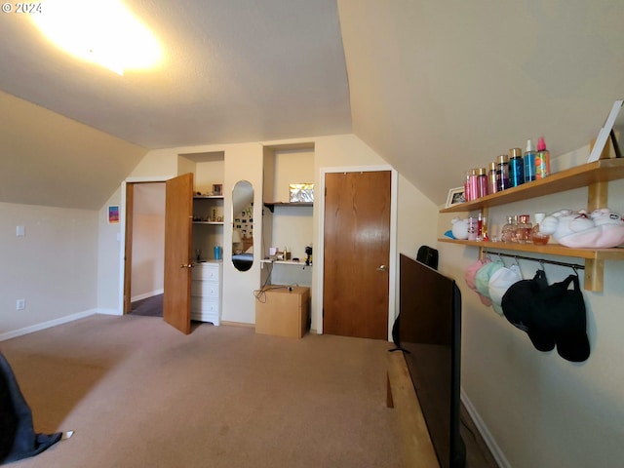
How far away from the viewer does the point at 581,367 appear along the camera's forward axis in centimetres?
86

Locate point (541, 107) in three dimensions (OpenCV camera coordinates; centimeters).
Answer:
(84, -46, 86)

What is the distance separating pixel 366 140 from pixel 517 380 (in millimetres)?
2459

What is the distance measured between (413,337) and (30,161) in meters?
4.14

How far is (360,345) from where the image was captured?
2691 mm

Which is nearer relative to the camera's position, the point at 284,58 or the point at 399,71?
the point at 399,71

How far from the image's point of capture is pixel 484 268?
4.38 feet

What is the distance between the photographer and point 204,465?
1.30 m

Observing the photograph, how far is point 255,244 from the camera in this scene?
3152 millimetres

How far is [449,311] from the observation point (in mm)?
735

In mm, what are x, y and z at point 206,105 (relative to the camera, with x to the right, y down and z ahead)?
(-1016, -1232, 2256)

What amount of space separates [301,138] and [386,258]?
6.05 feet

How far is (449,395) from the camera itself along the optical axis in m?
0.71

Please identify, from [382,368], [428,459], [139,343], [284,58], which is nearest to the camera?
[428,459]

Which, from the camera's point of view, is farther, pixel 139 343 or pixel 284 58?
pixel 139 343

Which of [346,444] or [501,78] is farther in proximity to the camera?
[346,444]

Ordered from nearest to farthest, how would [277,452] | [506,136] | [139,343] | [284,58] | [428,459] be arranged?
[428,459]
[506,136]
[277,452]
[284,58]
[139,343]

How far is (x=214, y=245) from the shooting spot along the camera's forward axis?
374 centimetres

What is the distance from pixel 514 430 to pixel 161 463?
1.90 meters

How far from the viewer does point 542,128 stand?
0.93 m

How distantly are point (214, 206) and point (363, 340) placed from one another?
2.91 metres

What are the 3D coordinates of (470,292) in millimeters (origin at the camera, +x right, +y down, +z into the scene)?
(1232, 459, 1825)

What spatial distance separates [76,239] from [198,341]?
8.21 feet
